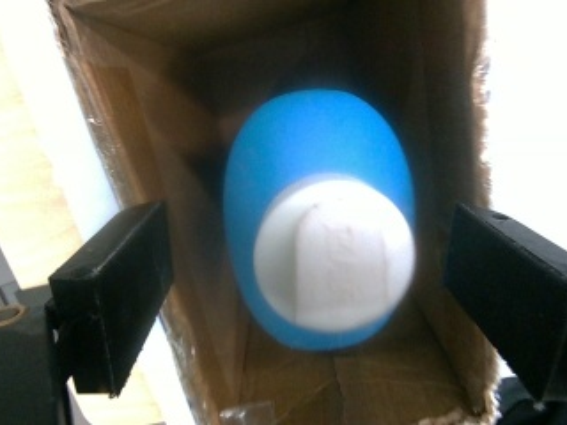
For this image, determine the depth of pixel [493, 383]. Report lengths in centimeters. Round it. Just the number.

12

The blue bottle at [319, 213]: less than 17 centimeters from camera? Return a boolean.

True

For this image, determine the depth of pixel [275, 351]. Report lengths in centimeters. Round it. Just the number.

18

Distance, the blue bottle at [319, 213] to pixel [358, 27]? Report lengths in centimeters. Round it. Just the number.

17

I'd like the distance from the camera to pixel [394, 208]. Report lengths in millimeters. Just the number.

74

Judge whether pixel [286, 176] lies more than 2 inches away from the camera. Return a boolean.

True

